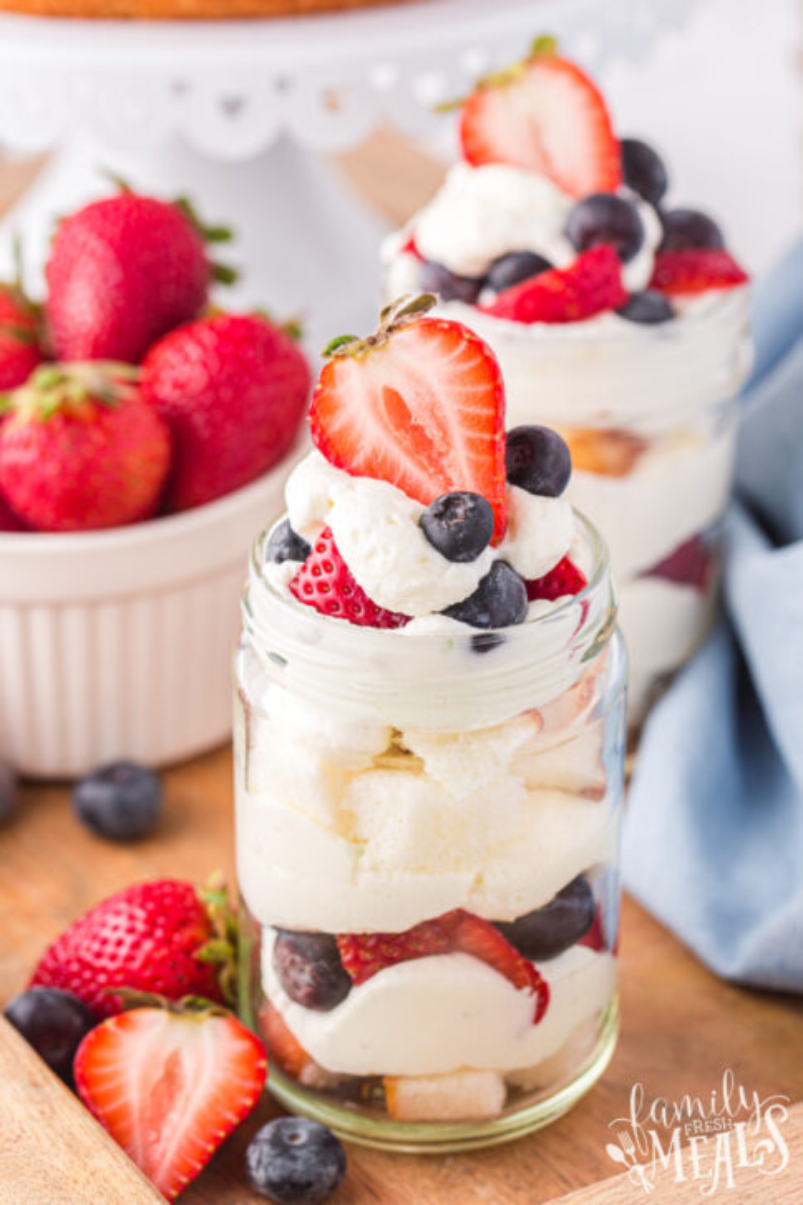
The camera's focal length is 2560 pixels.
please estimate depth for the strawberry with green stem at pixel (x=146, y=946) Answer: 50.6 centimeters, roughly.
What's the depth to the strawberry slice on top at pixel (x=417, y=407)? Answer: About 44.7 centimeters.
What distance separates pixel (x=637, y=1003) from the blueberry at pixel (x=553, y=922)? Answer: ~7.2 centimeters
